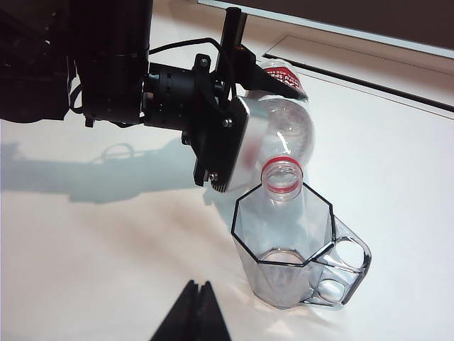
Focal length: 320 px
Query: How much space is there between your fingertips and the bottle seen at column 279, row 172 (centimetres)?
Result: 16.5
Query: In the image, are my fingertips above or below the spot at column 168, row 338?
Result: above
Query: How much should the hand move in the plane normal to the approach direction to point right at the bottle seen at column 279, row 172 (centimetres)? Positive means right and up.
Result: 4.4, -5.1
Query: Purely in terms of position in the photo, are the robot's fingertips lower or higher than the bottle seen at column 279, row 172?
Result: lower
